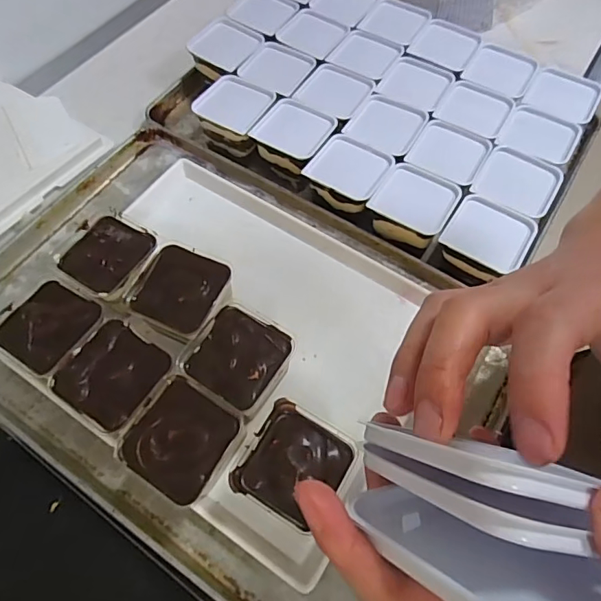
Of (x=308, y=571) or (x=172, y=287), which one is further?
(x=172, y=287)

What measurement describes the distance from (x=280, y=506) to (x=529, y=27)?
93.5 centimetres

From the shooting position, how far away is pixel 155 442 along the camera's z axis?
1.528ft

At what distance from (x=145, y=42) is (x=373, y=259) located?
2.064ft

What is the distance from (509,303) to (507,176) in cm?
50.6

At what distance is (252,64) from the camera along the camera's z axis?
0.73 metres

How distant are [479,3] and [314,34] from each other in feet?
1.03

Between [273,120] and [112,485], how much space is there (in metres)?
0.48

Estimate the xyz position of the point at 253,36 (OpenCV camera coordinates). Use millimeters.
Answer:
(-72, -415, 752)

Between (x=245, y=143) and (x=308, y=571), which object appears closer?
(x=308, y=571)

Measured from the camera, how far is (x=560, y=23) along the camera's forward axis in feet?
2.94

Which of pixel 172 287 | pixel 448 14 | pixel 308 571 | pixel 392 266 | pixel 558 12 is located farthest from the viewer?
pixel 558 12

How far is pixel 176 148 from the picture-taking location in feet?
2.35

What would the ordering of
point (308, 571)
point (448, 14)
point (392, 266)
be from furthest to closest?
point (448, 14), point (392, 266), point (308, 571)

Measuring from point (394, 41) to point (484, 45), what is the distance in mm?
144

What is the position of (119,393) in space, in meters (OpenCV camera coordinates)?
(-0.171, 0.085, 0.491)

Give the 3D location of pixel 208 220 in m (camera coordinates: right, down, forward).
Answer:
(-0.121, -0.110, 0.660)

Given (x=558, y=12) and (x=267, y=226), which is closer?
(x=267, y=226)

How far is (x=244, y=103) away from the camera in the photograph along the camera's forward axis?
689 millimetres

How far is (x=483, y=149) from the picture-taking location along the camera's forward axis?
2.132 ft

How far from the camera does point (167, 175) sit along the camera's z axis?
2.232ft

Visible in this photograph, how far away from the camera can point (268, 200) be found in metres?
0.68

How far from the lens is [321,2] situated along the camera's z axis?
783 millimetres
